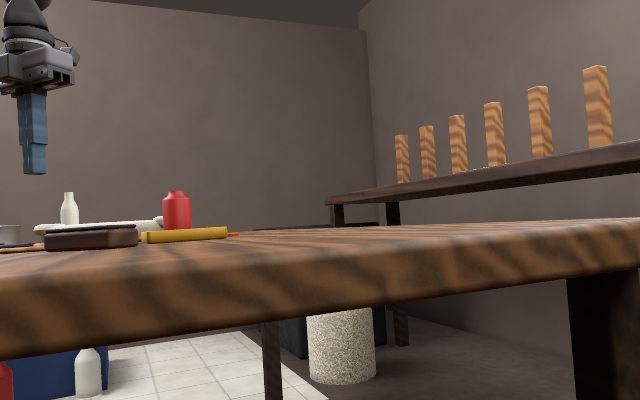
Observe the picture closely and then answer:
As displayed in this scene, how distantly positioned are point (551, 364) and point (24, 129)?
92.79 inches

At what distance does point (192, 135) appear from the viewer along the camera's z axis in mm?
3407

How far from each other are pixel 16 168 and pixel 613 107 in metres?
3.257

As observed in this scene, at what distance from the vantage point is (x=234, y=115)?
139.17 inches

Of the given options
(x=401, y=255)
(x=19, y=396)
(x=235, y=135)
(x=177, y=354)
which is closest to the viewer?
(x=401, y=255)

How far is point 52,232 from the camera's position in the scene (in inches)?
28.10

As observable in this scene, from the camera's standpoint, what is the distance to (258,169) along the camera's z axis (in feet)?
11.740

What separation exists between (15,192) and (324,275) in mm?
3212

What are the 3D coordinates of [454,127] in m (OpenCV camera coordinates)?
(0.577, -0.311, 2.079)

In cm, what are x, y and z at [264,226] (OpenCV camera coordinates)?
(-40.9, 19.5, 356.7)

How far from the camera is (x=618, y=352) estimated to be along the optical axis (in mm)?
569

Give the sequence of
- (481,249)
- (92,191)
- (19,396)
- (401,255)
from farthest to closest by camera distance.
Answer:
(92,191)
(19,396)
(481,249)
(401,255)

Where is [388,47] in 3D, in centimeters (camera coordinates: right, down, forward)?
(52.5, -116.9, 371.3)

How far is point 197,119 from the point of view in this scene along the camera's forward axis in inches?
134.97

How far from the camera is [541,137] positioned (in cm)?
166.3

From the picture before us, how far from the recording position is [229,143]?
11.504 feet

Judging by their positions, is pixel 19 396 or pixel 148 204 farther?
pixel 148 204

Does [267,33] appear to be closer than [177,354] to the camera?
No

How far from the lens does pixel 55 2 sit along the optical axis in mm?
3124

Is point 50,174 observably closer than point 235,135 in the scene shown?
Yes

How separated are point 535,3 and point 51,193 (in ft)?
9.800

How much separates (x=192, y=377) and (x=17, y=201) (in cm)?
159.4

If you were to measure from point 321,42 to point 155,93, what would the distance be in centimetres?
136.0
